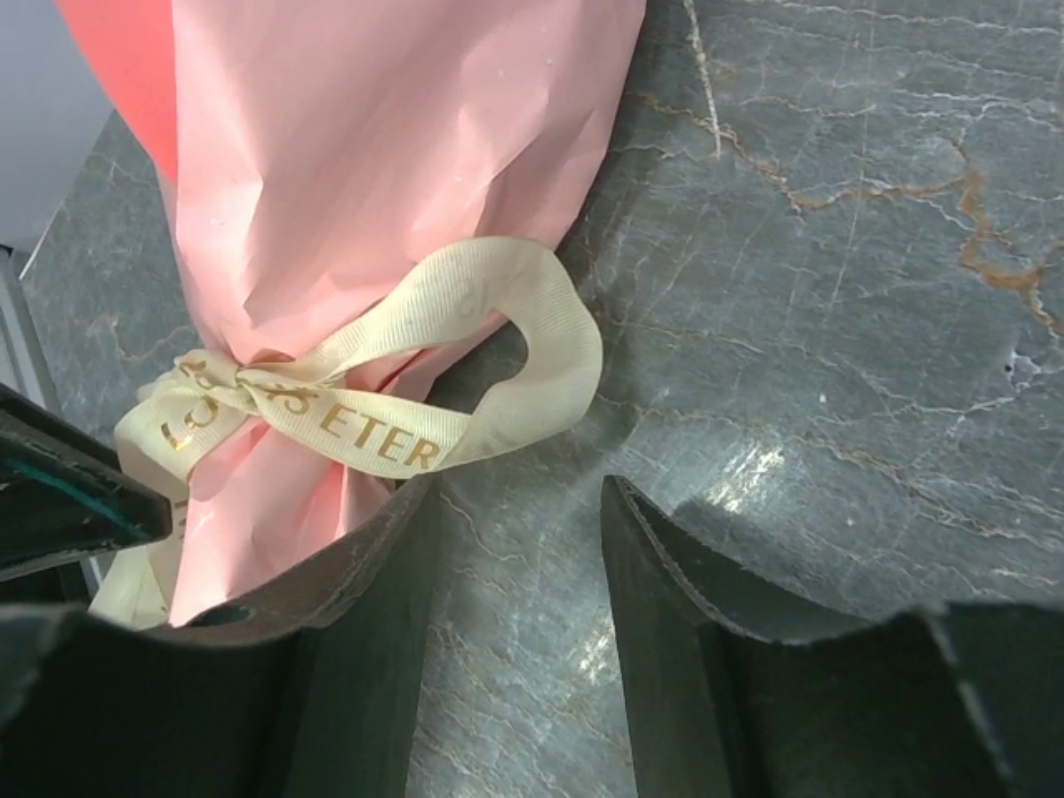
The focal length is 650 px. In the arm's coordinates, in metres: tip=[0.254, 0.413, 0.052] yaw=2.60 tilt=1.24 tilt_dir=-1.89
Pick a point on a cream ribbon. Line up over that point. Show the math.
Cream ribbon: at (383, 436)
Where the gripper would land: (592, 511)
Gap right in the picture ≈ -0.039 m
Gap up in the picture ≈ 0.018 m
Picture right, in the arm's axes = (cos(yaw), sin(yaw)) = (cos(2.60), sin(2.60)) = (-0.857, 0.516)
Picture up, in the arm's axes = (-sin(yaw), cos(yaw)) = (-0.516, -0.857)
Move = gap right * picture right + gap up * picture up = -0.039 * (-0.857, 0.516) + 0.018 * (-0.516, -0.857) = (0.024, -0.036) m
Target = tip + move = (0.254, 0.413) + (0.024, -0.036) = (0.278, 0.377) m
Distance to move = sqrt(0.024^2 + (-0.036)^2) = 0.043 m
Lined up before moving (within 0.02 m)? 0.043 >= 0.02, so no
